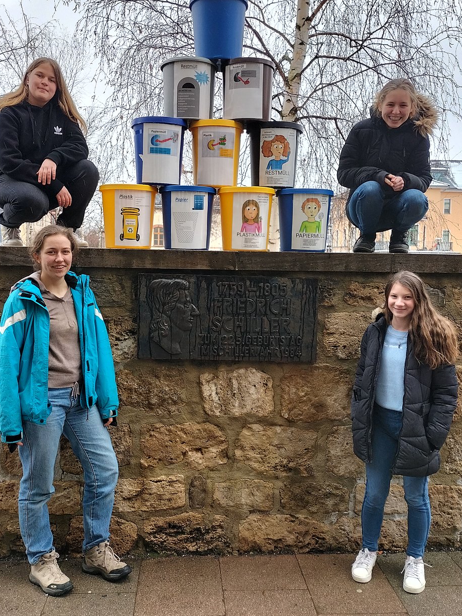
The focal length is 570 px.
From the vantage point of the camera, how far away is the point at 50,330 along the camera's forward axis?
2464mm

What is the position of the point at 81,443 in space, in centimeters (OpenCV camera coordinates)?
(-69, 62, 259)

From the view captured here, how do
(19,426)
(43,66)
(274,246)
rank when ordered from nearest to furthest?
(19,426), (43,66), (274,246)

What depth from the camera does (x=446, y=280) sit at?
3017 mm

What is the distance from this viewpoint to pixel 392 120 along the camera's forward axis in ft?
10.1

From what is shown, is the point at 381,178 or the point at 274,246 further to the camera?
the point at 274,246

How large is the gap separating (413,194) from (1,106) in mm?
2205

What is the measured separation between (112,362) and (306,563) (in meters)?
1.43

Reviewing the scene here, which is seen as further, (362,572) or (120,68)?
(120,68)

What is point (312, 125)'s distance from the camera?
7414 mm

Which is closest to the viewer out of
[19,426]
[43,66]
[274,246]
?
[19,426]

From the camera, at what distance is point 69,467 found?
289cm

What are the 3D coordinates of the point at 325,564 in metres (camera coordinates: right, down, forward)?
(0.48, 1.30, 2.93)

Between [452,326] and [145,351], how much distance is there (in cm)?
146

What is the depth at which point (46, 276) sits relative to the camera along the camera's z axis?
2474 mm

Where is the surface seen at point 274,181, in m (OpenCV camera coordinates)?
(0.23, -0.69, 3.06)

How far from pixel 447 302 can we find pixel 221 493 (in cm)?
155

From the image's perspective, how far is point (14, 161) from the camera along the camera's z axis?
272 centimetres

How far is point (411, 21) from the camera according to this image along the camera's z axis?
6.55 m

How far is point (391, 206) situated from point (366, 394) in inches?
46.2

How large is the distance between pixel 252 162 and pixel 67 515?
212 cm

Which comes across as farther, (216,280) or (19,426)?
(216,280)

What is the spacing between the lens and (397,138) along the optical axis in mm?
3126
